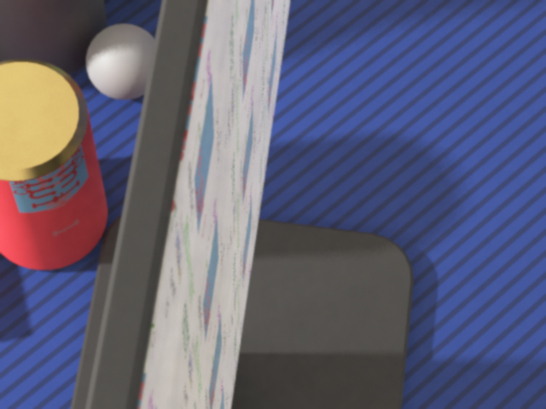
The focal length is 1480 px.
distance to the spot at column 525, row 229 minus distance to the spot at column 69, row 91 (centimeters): 11
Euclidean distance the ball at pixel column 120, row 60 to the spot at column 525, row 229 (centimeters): 24
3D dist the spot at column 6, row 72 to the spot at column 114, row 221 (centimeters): 13
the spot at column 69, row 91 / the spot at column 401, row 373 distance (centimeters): 23
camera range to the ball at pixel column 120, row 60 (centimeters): 81
